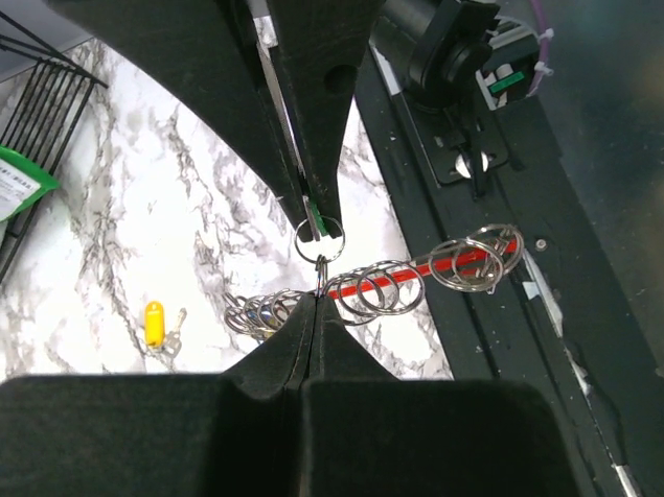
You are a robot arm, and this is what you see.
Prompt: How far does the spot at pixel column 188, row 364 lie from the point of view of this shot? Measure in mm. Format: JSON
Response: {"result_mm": 426}

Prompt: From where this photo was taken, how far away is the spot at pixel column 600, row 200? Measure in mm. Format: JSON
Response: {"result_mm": 363}

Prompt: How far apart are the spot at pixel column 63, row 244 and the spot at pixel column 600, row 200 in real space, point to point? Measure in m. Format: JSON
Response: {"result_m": 0.574}

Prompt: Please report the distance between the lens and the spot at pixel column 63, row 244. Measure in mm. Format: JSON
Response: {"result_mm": 484}

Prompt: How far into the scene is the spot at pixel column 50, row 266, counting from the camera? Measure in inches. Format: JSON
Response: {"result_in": 19.0}

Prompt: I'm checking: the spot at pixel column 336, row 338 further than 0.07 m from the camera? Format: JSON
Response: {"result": true}

